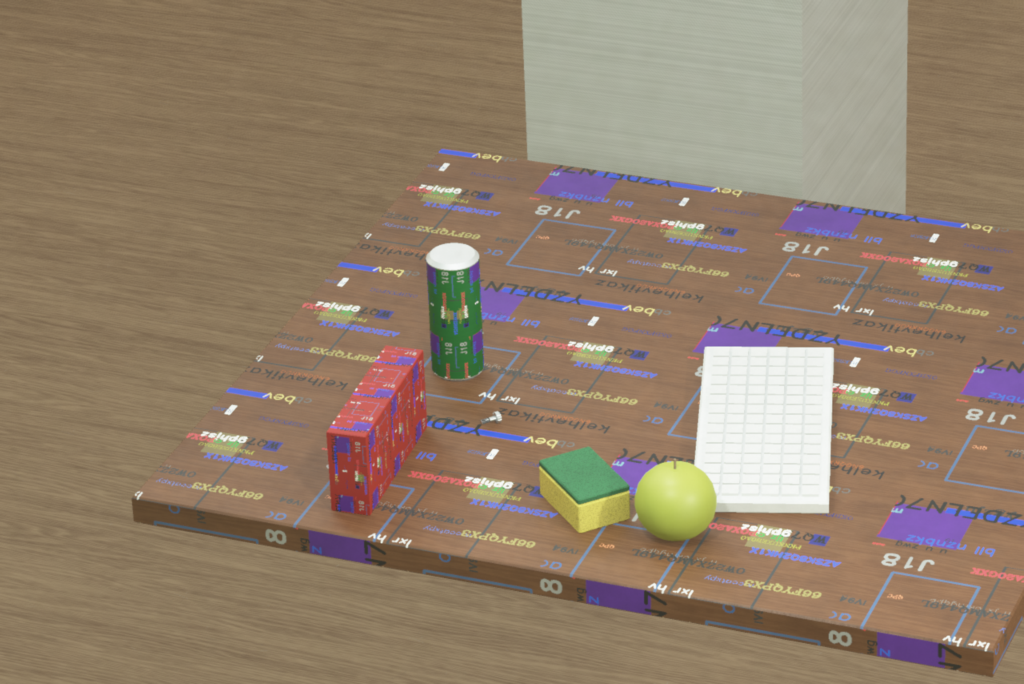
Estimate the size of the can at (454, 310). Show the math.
Actual span: about 14.2 cm
Edges: (452, 243), (458, 382)
Apparent span = sqrt((458 - 452)^2 + (382 - 243)^2) = 139 px
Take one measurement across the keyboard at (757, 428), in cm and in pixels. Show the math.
Actual span: about 12.9 cm
Edges: (698, 427), (831, 431)
Apparent span = sqrt((831 - 698)^2 + (431 - 427)^2) = 133 px
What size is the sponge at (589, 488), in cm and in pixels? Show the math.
Actual span: about 7.8 cm
Edges: (547, 500), (622, 479)
Apparent span = sqrt((622 - 547)^2 + (500 - 479)^2) = 78 px
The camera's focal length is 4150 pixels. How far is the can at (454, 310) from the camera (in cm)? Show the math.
Depth = focal length * actual span / apparent span = 4150 * 14.2 / 139 = 424.0 cm
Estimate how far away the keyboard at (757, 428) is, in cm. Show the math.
Depth = focal length * actual span / apparent span = 4150 * 12.9 / 133 = 402.5 cm
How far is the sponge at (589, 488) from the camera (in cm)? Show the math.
Depth = focal length * actual span / apparent span = 4150 * 7.8 / 78 = 415.0 cm
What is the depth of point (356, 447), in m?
3.928
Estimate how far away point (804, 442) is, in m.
4.019
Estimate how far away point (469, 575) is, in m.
3.901
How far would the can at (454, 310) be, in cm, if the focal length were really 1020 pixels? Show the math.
Depth = focal length * actual span / apparent span = 1020 * 14.2 / 139 = 104.2 cm
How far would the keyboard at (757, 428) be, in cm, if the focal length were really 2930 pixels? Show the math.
Depth = focal length * actual span / apparent span = 2930 * 12.9 / 133 = 284.2 cm
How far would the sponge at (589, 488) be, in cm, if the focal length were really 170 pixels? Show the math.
Depth = focal length * actual span / apparent span = 170 * 7.8 / 78 = 17.0 cm
